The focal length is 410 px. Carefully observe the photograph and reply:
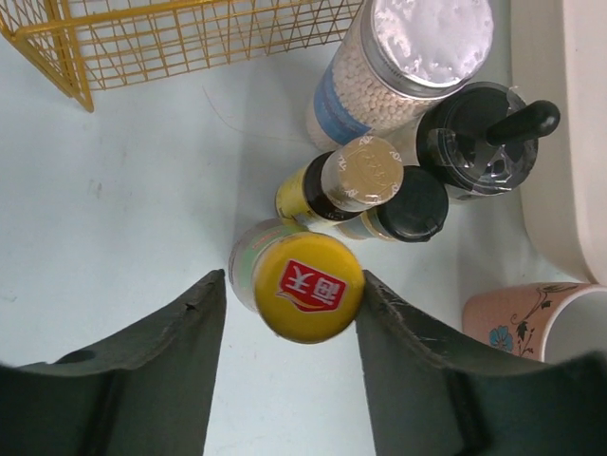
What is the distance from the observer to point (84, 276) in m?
0.282

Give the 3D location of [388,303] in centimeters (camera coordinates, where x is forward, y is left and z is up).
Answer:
(10.7, -2.2, -2.0)

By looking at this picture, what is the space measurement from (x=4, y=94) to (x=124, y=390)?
30.7 cm

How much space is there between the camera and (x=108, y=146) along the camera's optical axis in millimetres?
289

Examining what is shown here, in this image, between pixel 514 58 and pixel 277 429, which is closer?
pixel 277 429

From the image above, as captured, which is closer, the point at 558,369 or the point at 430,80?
the point at 558,369

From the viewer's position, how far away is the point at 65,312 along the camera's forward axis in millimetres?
279

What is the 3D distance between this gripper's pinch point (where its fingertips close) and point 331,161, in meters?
0.054

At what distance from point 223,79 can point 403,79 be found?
0.173 metres

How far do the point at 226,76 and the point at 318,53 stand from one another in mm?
74

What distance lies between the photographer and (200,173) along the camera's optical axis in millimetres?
300

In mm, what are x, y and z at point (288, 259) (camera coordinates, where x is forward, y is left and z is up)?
(120, 4, -9)

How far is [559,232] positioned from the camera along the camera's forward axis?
0.285 m

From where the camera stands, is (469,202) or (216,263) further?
(469,202)

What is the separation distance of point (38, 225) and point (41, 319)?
65mm

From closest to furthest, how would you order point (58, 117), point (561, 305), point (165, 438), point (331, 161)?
point (165, 438) < point (331, 161) < point (561, 305) < point (58, 117)

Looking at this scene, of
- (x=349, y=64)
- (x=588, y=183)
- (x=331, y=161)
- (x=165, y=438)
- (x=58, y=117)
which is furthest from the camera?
(x=588, y=183)

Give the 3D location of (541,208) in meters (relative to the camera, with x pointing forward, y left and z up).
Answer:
(0.304, -0.175, 0.014)

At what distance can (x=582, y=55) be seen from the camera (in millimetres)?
360

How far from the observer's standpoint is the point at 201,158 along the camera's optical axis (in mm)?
300

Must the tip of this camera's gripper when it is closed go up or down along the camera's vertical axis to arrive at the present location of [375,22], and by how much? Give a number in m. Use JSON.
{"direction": "up", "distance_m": 0.104}

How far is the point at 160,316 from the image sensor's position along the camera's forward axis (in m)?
0.099

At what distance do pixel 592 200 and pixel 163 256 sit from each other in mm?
360

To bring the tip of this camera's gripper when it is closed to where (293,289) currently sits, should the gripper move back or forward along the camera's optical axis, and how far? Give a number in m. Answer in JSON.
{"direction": "back", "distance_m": 0.029}

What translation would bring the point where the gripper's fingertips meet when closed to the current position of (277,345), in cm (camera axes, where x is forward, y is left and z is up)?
(15.6, 1.4, -6.8)

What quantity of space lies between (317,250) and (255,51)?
240 mm

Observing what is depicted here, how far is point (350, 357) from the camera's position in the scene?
315mm
